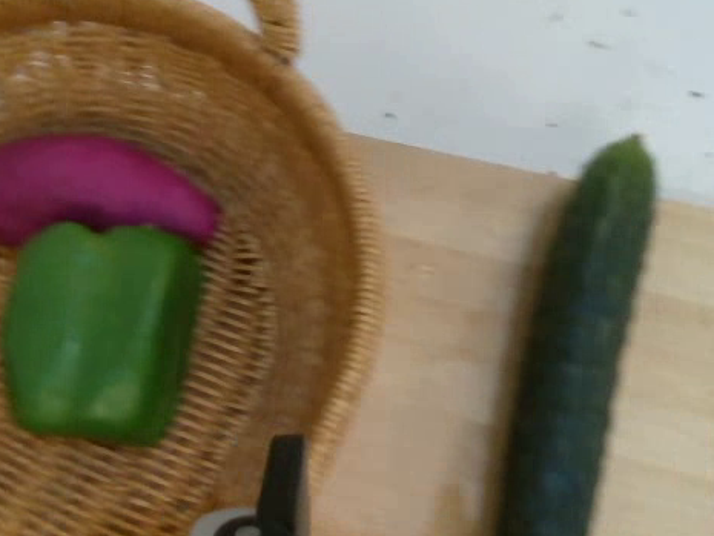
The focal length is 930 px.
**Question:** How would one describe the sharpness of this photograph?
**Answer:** The photograph is somewhat blurred and lacks fine detail.

**Question:** If I'm looking through this camera, how far away is the cucumber at 581,363? A rough figure will do.
**Answer:** Roughly 37 centimeters from the viewpoint.

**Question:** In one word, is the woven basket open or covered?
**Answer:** Open

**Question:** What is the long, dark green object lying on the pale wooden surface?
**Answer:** It is a cucumber.

